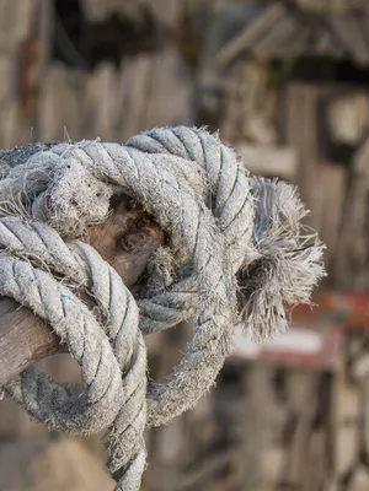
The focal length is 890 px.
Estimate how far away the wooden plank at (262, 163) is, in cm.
450.8
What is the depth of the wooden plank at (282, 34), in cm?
440.2
